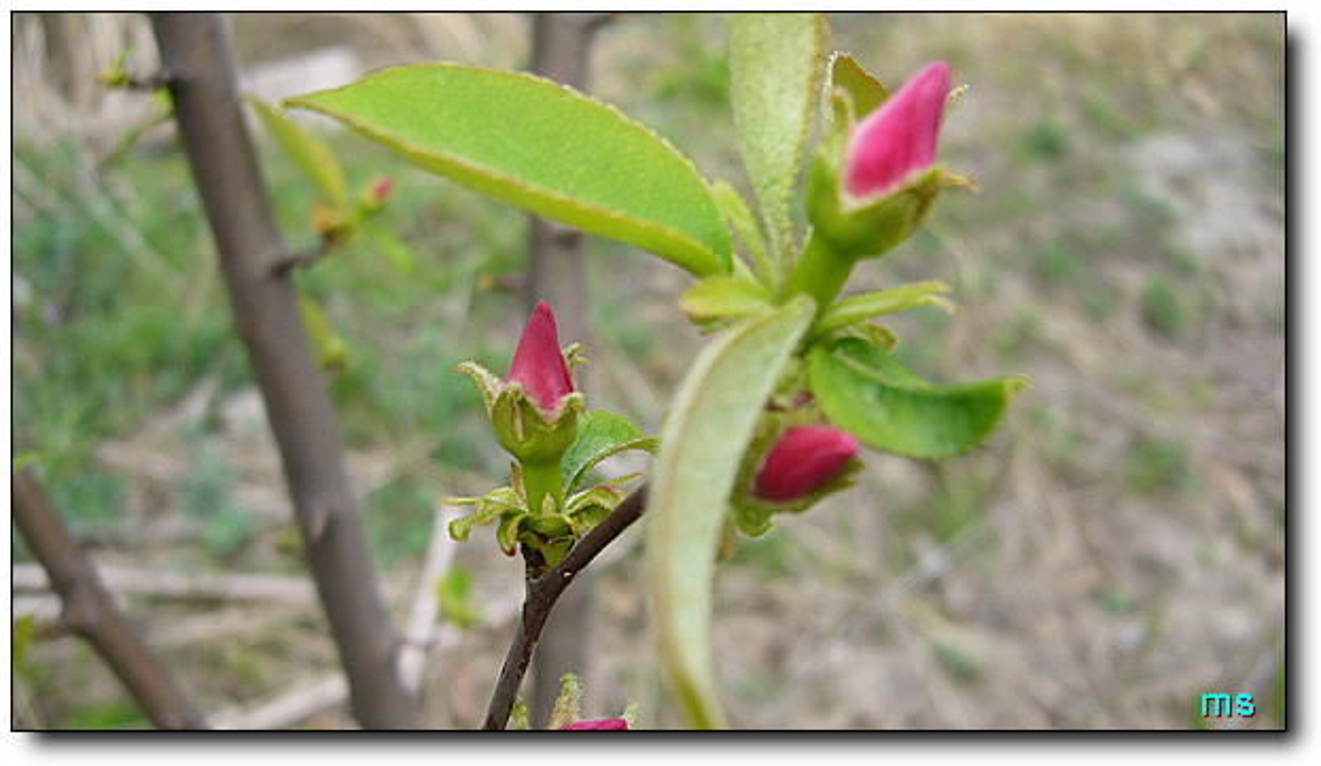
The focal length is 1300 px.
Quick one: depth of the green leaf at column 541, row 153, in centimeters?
15.8
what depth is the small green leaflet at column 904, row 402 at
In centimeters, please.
15.7
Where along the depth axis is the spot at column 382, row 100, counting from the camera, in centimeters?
15.6
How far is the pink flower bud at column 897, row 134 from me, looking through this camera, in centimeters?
15.2
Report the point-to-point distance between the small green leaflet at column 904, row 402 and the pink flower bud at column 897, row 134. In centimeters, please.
3.2
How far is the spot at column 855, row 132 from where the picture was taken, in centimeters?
15.4
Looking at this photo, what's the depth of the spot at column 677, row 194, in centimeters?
16.3
